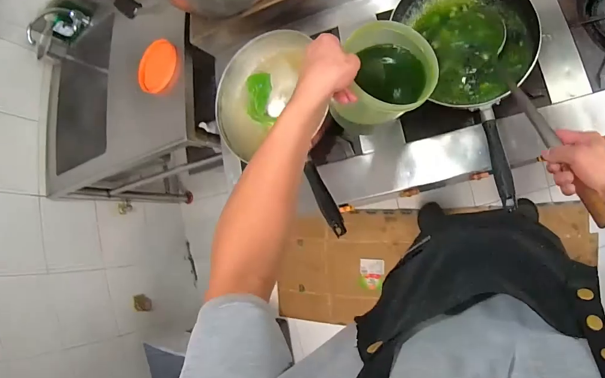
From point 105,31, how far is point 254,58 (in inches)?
26.91

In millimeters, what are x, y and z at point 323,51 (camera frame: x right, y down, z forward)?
(21, -161, 422)

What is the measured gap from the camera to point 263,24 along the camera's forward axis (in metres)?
0.91

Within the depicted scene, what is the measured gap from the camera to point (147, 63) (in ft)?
3.04

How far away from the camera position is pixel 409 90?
0.60m

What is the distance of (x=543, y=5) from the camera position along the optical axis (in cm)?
57.2

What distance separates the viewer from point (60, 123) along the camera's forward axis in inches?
45.88

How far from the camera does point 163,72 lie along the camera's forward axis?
901 millimetres

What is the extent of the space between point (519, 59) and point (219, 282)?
0.61m

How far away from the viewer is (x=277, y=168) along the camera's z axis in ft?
1.29

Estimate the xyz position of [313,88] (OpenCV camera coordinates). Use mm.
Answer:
(10, -111, 408)

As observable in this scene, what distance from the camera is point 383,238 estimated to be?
1.49 meters

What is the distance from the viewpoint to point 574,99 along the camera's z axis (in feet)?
1.81

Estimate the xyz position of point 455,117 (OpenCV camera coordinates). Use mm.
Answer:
(291, -134, 662)
